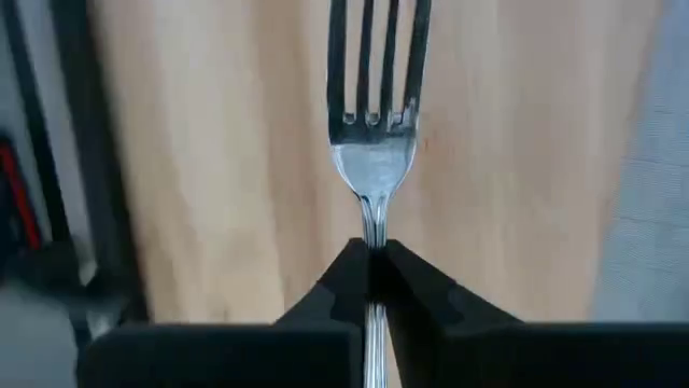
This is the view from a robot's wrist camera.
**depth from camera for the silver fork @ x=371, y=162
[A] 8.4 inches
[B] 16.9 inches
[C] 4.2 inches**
C

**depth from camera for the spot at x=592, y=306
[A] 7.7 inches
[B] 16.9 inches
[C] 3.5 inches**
A

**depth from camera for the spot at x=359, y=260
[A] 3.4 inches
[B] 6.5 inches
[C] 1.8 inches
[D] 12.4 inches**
A

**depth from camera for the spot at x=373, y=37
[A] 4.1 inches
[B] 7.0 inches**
A

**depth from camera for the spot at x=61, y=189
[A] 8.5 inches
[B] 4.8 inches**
A

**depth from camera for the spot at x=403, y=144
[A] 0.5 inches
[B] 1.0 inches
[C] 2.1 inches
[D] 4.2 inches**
D

